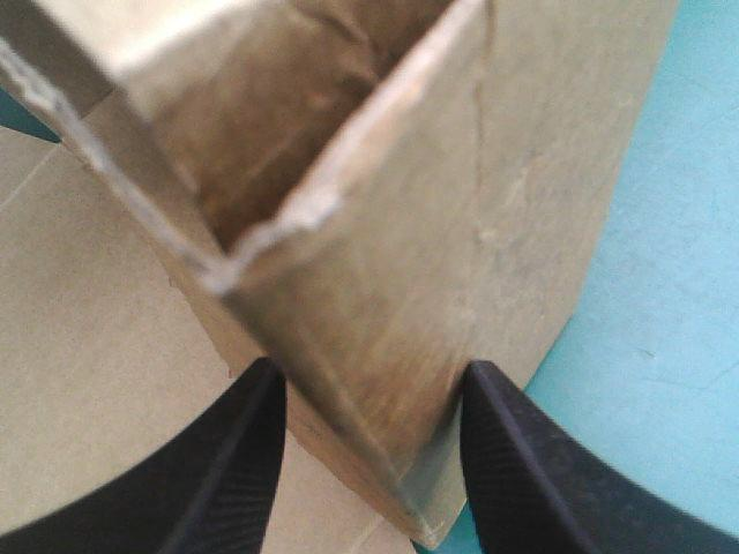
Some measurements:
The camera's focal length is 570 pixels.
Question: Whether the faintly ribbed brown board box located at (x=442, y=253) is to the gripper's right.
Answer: yes

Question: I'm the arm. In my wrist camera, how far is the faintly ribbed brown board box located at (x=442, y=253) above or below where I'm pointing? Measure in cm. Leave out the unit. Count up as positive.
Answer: 4.2

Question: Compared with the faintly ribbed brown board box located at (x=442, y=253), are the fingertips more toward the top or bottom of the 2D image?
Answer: bottom

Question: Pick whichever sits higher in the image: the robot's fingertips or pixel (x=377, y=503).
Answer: the robot's fingertips

